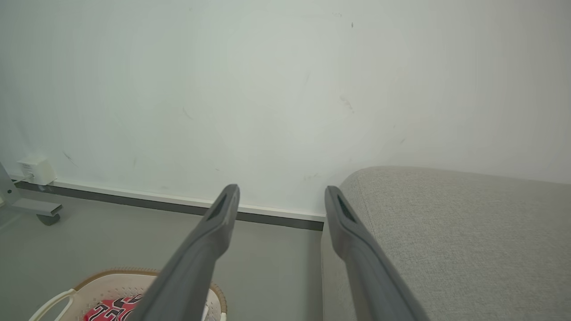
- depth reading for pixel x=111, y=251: 63.6 centimeters
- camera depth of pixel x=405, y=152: 57.6 centimeters
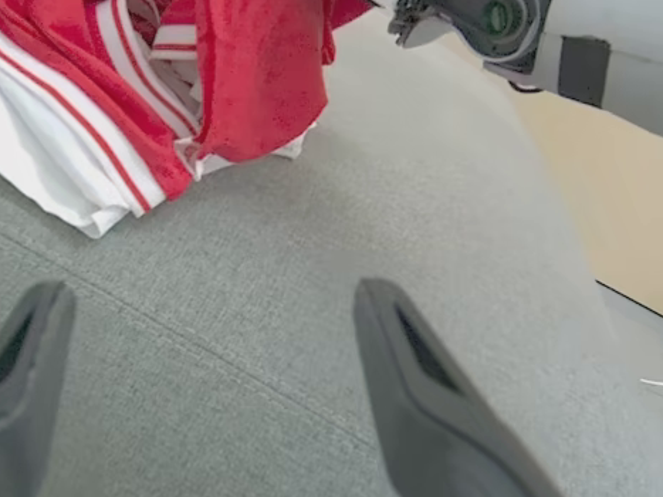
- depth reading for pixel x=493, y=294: 41.1 centimeters
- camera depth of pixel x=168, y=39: 35.4 centimeters
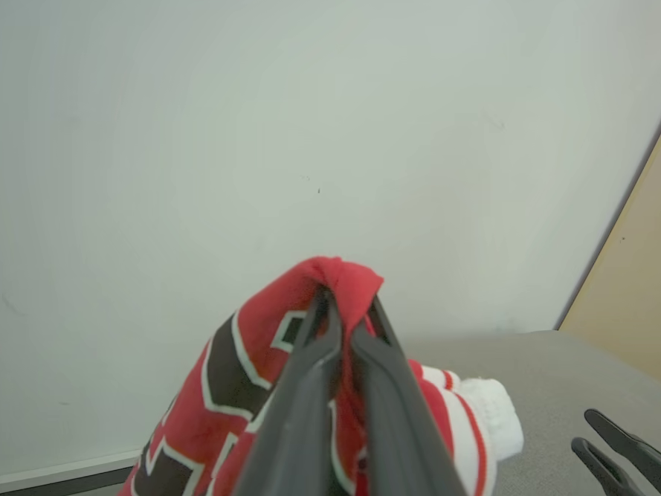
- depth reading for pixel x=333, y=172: 64.5 centimeters
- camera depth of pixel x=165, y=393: 62.0 centimeters
